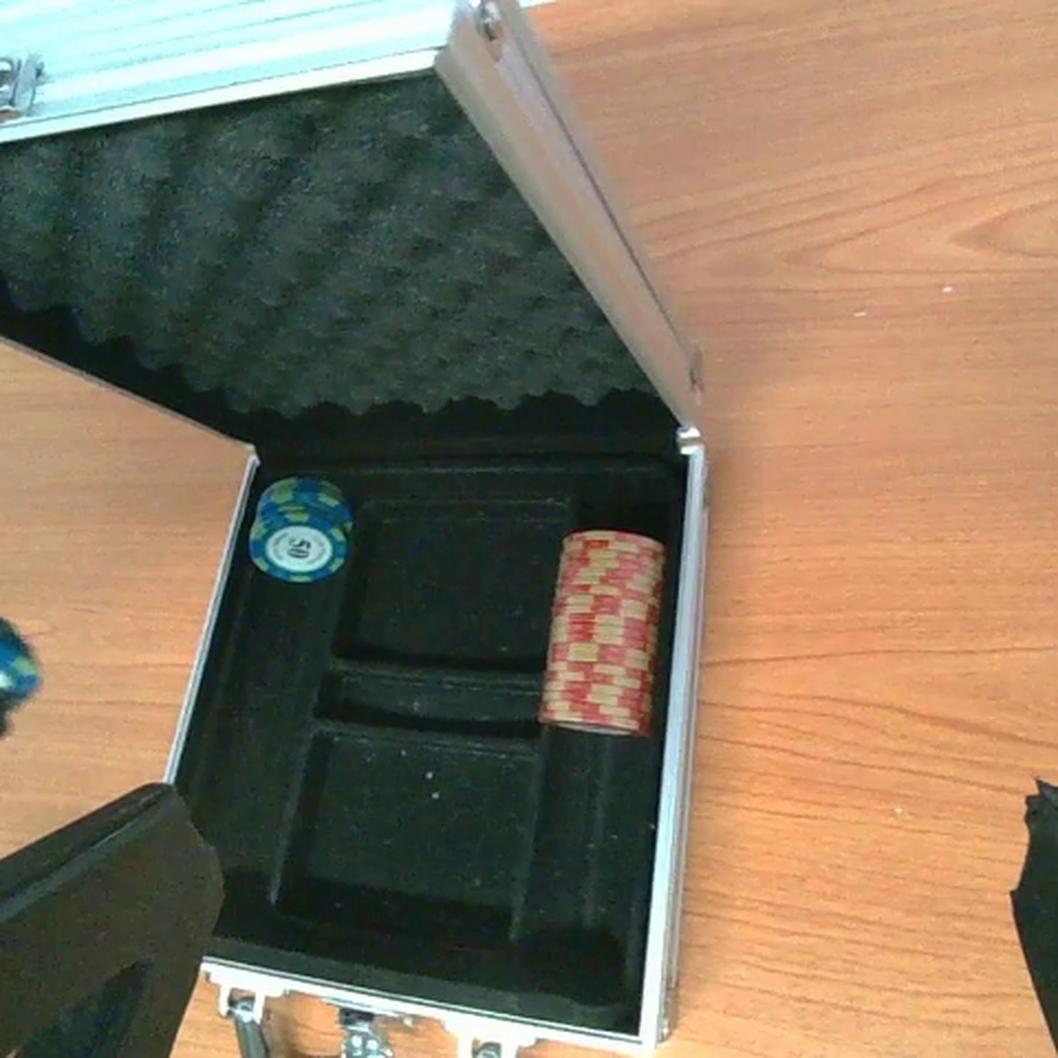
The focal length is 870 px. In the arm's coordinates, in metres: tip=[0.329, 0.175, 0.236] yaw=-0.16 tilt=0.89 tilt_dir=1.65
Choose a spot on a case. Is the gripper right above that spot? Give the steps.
Case: at (322, 225)
Where the gripper would land: (791, 879)
Offset right in the image ≈ -0.094 m
Offset up in the image ≈ 0.153 m
Image right, in the arm's axes = (cos(yaw), sin(yaw)) = (cos(-0.16), sin(-0.16)) = (0.987, -0.159)
Image up, in the arm's axes = (-sin(yaw), cos(yaw)) = (0.159, 0.987)
Move = offset right * image right + offset up * image up = -0.094 * (0.987, -0.159) + 0.153 * (0.159, 0.987) = (-0.068, 0.166) m
Goal = tip + move = (0.329, 0.175) + (-0.068, 0.166) = (0.261, 0.341) m
Length of the move = sqrt((-0.068)^2 + 0.166^2) = 0.179 m
Lined up (within 0.02 m)? 0.179 >= 0.02, so no
